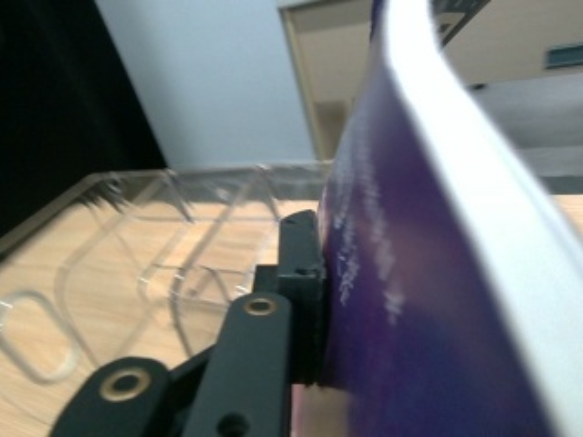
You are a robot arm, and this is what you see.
Q: Please tell me the depth of the spot at 168,88 as seen from the camera.
A: 1.73 m
Q: Which is the more distant of the spot at 148,325 and the spot at 192,111?
A: the spot at 192,111
Q: How much more distant than the spot at 93,113 is the spot at 221,148?
A: 0.40 m
Q: What's the spatial distance between the spot at 53,184 and the spot at 93,113?
A: 0.35 m
Q: Depth of the spot at 257,137 from the viewer?
A: 1.78 m
Q: How far off is the spot at 53,184 from whoever took this picture?
A: 1.58 m
